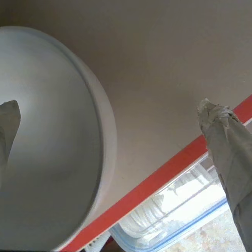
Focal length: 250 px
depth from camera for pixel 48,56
13.1 centimeters.

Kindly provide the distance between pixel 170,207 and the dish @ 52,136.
23.6 centimeters.

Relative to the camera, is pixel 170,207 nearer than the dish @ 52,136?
No.

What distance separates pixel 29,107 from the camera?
15.2 centimeters.

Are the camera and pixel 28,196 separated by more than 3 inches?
Yes.

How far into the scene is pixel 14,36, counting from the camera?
11.5 centimeters.

